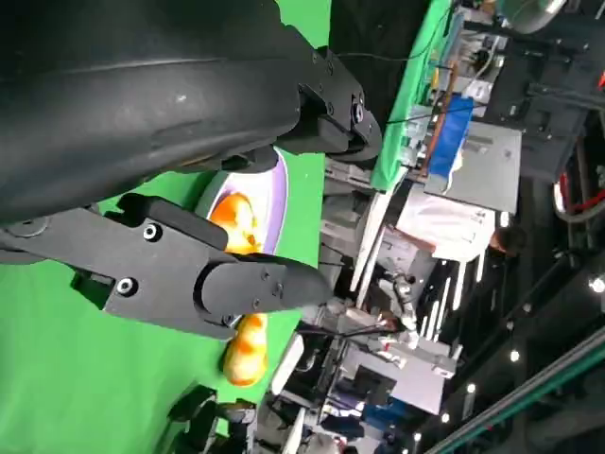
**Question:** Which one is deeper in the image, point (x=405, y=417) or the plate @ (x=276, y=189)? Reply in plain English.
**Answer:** Point (x=405, y=417) is more distant.

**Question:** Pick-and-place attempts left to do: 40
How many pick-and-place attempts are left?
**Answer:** 40 attempts

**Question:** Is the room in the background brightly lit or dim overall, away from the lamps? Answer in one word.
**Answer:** Dim

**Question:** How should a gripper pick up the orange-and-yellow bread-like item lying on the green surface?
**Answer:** Close the fingers gently around its middle so it isn't squashed, then lift it slowly.

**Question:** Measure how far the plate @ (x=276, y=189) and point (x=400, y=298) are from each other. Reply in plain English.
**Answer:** About 2.7 m.

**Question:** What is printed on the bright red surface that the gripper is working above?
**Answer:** The surface below the gripper is green, not red, and it looks plain.

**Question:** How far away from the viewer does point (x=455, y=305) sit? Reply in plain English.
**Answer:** It's roughly 6.0 m from the lens.

